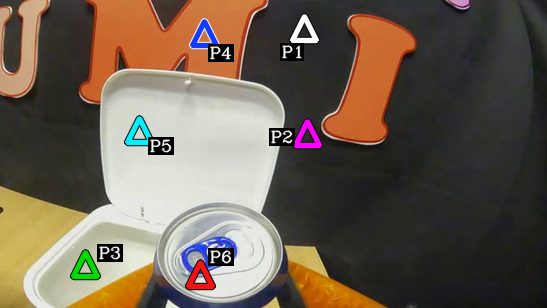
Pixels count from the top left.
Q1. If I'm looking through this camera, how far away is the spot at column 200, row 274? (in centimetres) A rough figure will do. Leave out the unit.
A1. 10

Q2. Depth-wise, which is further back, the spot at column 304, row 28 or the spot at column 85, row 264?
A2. spot at column 304, row 28

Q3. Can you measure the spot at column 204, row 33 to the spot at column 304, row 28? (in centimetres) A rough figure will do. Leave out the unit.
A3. 19

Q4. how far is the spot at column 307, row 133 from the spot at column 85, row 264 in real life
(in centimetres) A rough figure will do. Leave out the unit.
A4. 46

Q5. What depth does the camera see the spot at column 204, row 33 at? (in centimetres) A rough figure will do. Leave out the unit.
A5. 42

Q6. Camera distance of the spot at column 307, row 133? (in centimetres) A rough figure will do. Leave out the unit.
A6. 53

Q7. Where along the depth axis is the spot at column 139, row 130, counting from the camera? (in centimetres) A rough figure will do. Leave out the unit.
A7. 25

